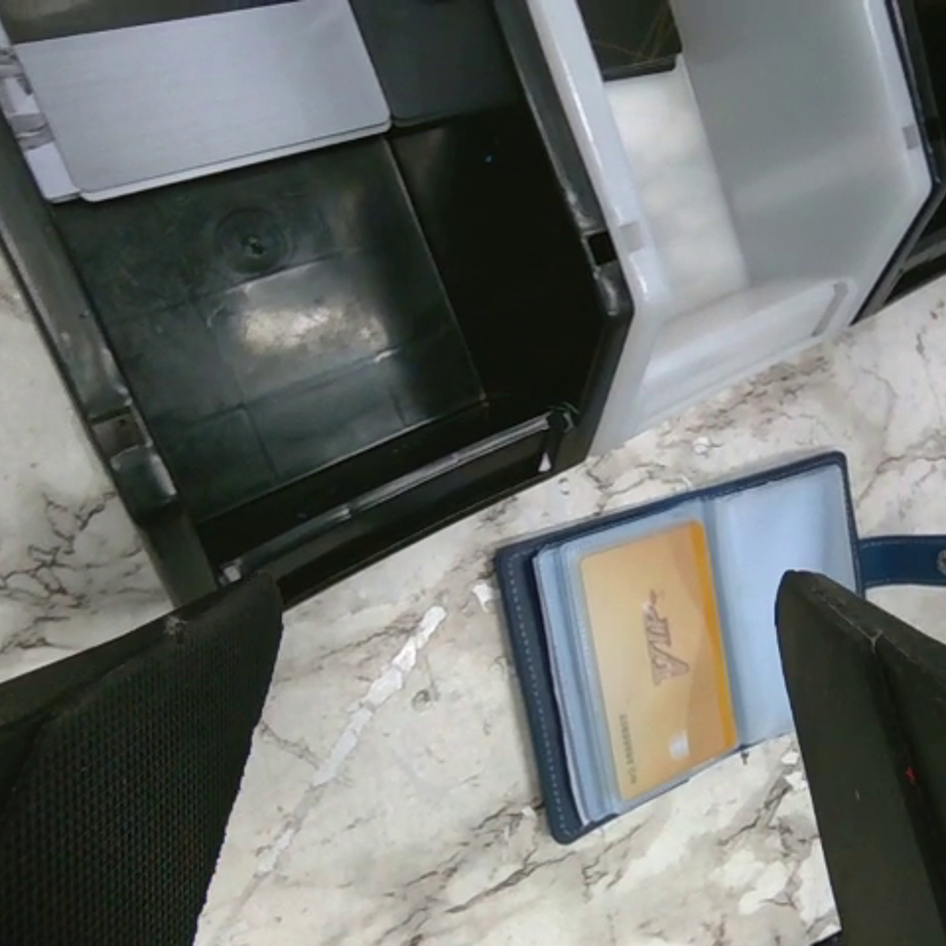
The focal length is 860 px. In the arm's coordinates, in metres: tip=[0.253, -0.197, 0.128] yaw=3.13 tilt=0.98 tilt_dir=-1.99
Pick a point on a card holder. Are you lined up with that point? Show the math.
Card holder: pixel (773, 523)
Spot straight below the gripper: (376, 555)
Gap right in the image: about 0.163 m
Gap up in the image: about 0.003 m
Image right, in the arm's axes = (cos(yaw), sin(yaw)) = (cos(3.13), sin(3.13)) = (-1.000, 0.012)
Image up, in the arm's axes = (-sin(yaw), cos(yaw)) = (-0.012, -1.000)
Move = gap right * image right + gap up * image up = 0.163 * (-1.000, 0.012) + 0.003 * (-0.012, -1.000) = (-0.163, -0.001) m
Goal = tip + move = (0.253, -0.197) + (-0.163, -0.001) = (0.090, -0.198) m
Length of the move = sqrt((-0.163)^2 + (-0.001)^2) = 0.163 m
Lined up (within 0.02 m)? 0.163 >= 0.02, so no
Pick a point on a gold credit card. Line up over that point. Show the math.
Gold credit card: pixel (651, 602)
Spot straight below the gripper: (376, 555)
Gap right in the image: about 0.105 m
Gap up in the image: about -0.023 m
Image right, in the arm's axes = (cos(yaw), sin(yaw)) = (cos(3.13), sin(3.13)) = (-1.000, 0.012)
Image up, in the arm's axes = (-sin(yaw), cos(yaw)) = (-0.012, -1.000)
Move = gap right * image right + gap up * image up = 0.105 * (-1.000, 0.012) + (-0.023) * (-0.012, -1.000) = (-0.105, 0.024) m
Goal = tip + move = (0.253, -0.197) + (-0.105, 0.024) = (0.148, -0.173) m
Length of the move = sqrt((-0.105)^2 + 0.024^2) = 0.108 m
Lined up already (within 0.02 m)? 0.108 >= 0.02, so no
